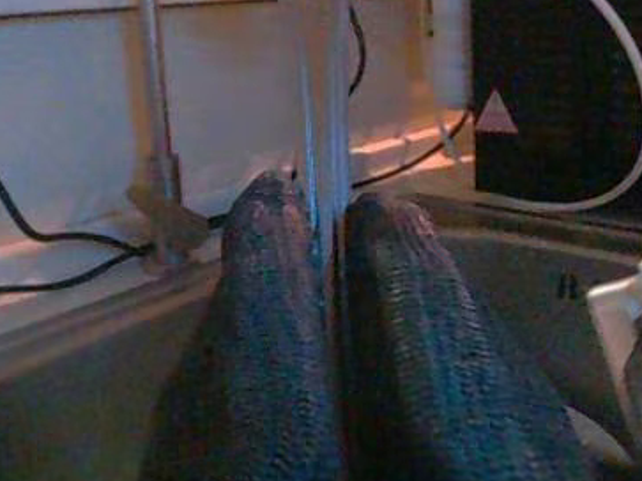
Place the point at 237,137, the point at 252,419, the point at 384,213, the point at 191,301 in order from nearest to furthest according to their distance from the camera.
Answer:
the point at 252,419 < the point at 384,213 < the point at 191,301 < the point at 237,137

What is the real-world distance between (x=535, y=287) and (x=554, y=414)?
0.545 meters

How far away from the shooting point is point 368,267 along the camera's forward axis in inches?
3.21

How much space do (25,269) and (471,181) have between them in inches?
16.84

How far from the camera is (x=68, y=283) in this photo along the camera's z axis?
53.0 cm

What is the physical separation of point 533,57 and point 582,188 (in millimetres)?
119

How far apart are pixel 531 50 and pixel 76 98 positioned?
0.381 meters

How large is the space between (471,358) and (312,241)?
2.6 centimetres

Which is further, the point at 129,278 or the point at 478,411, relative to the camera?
the point at 129,278

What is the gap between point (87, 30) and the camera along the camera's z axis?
527 mm

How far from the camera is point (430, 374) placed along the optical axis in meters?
0.064

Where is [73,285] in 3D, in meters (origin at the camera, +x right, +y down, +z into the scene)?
(-0.186, 0.034, 0.533)

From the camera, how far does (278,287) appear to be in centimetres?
7.1

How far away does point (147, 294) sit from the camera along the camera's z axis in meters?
0.518

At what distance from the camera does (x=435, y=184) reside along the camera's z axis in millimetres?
732

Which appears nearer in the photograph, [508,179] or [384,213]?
[384,213]

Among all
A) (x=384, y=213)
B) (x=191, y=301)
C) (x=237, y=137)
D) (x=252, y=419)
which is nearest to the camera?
(x=252, y=419)

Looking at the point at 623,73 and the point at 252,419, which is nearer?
the point at 252,419

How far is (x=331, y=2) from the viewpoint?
10.2cm

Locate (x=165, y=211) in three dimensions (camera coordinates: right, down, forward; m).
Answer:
(-0.111, -0.020, 0.506)

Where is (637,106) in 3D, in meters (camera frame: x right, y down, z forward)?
(0.245, -0.104, 0.568)

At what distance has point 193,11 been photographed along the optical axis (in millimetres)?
594
